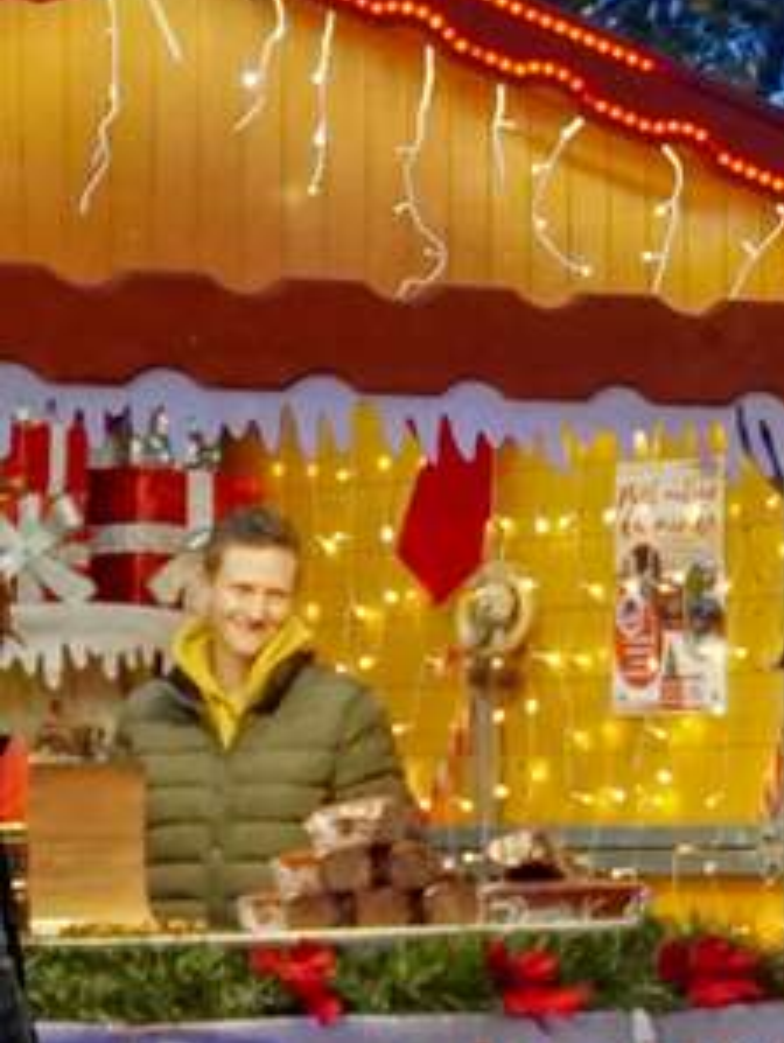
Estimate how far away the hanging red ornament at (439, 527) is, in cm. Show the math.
Edge pixels: (481, 439), (437, 605)
True size ~ 36.3 cm
Size in the image = sqrt((481 - 437)**2 + (605 - 439)**2) = 172 px
Focal length ~ 4430 px
Distance = focal length * true size / size in the image = 4430 * 36.3 / 172 = 934.9 cm
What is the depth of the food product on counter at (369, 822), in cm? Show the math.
Edge pixels: (304, 832), (418, 815)
True size ~ 20.8 cm
Size in the image = sqrt((418 - 304)**2 + (832 - 815)**2) = 115 px
Distance = focal length * true size / size in the image = 4430 * 20.8 / 115 = 801.3 cm
